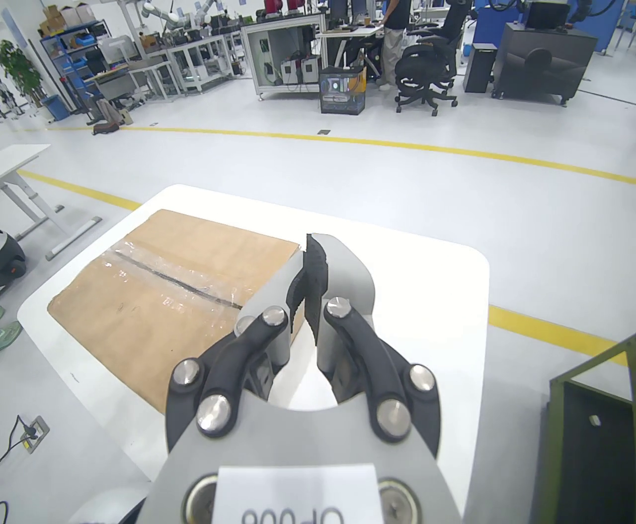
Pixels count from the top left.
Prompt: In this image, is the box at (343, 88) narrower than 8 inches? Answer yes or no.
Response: No.

